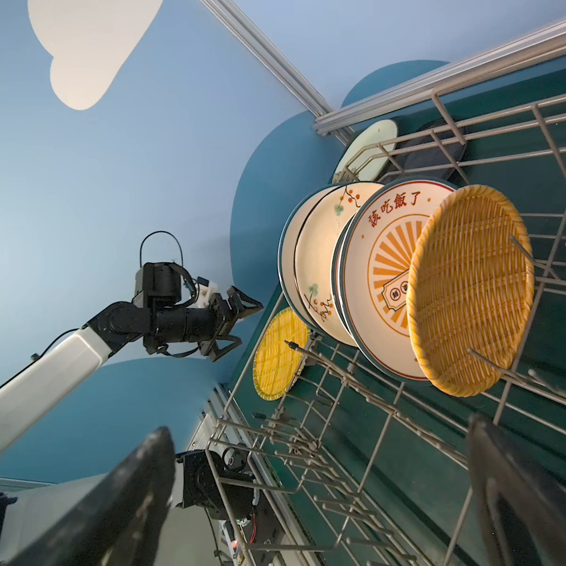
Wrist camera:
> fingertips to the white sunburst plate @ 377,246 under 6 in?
nope
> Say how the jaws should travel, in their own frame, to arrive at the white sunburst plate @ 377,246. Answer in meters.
right: 0.07 m, down: 0.05 m and forward: 0.24 m
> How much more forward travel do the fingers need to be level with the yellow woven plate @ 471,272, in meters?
0.20 m
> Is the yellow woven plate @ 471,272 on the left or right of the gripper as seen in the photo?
right
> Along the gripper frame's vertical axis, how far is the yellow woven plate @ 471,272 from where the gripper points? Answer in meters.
down: 0.06 m
